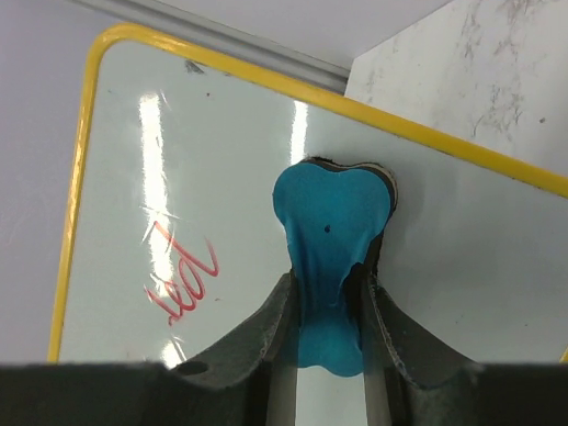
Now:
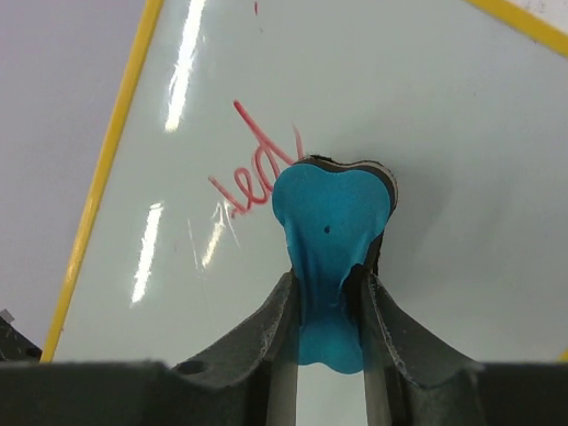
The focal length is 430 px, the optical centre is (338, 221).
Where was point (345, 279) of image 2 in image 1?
moved
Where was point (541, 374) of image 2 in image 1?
on the gripper
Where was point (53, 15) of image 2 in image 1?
out of view
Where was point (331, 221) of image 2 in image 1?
moved
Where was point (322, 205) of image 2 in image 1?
moved
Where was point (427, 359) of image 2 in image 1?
on the gripper
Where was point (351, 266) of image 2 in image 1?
moved
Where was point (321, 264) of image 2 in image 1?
moved
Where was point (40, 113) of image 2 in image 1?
out of view
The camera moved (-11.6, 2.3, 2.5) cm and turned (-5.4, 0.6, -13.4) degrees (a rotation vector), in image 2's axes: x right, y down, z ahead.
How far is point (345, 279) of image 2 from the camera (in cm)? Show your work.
Same point in image 1: it moved, so can't triangulate
Depth by eye ≈ 13.2 cm
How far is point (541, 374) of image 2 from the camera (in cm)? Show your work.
Same point in image 1: it moves with the camera, so can't triangulate
Depth by eye ≈ 3.3 cm
